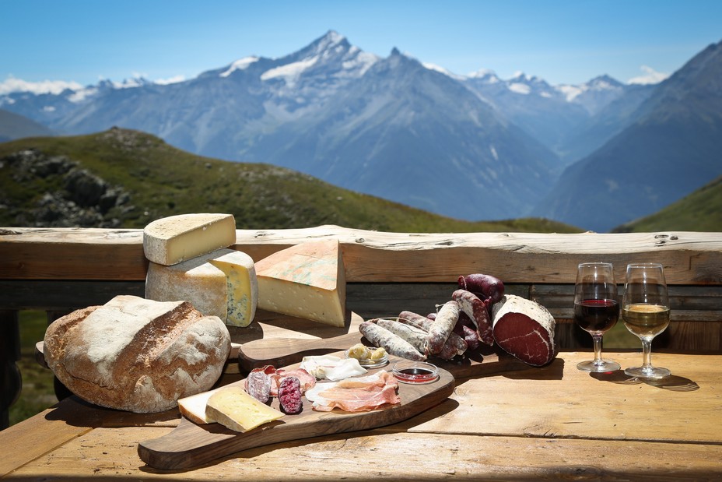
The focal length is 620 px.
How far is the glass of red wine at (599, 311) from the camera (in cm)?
213.9
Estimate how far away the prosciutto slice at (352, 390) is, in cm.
181.2
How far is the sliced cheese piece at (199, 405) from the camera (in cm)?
176.2
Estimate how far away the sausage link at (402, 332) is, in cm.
231.1
